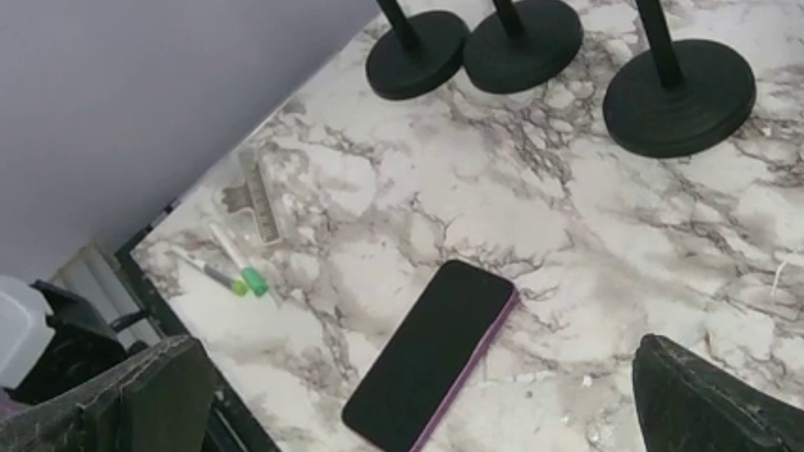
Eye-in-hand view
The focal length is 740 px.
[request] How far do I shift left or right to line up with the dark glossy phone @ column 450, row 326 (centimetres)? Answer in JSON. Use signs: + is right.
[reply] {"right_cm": 1.0}
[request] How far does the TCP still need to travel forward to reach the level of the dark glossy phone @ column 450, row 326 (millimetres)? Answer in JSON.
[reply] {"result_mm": 222}
